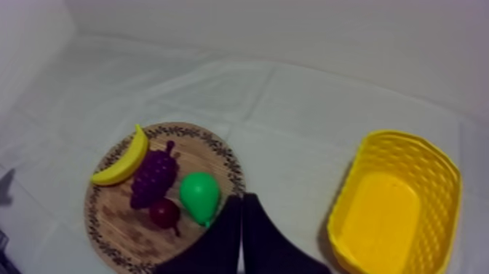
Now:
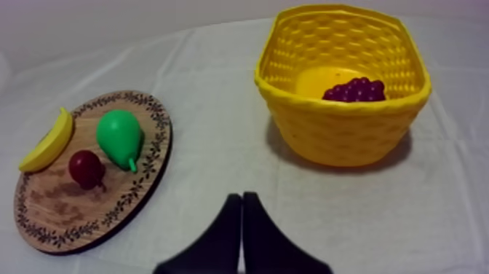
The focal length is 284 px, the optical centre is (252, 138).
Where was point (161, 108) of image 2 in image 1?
[239, 171]
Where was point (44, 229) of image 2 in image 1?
[118, 251]
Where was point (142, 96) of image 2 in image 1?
[222, 146]
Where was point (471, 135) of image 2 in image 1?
out of view
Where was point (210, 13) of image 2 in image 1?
[299, 54]
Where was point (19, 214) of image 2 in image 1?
[90, 226]
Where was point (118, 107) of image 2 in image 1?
[196, 147]
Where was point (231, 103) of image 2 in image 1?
[300, 186]
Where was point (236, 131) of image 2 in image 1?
[298, 218]
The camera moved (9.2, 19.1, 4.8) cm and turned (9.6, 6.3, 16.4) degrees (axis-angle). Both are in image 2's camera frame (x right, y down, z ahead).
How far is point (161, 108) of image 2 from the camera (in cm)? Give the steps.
Same point in image 1: (239, 171)
Lens distortion: small
With the camera's turn undone = (239, 171) rotated by (-9.6, -6.3, -16.4) degrees = (224, 228)
Disparity in y = 228 − 108 = 120 px
Pixels from centre = 228 − 138 = 90 px
Depth = (focal length × move down − pixels from centre × move ahead) / disparity = (284 × 19.1 − 90 × 4.8) / 120 = (5424.4 − 432) / 120 = 4992.4 / 120 = 41.6 cm
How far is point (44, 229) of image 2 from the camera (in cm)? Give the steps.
Same point in image 1: (118, 251)
Lens distortion: too large to triangulate
Depth by eye ≈ 29.6 cm
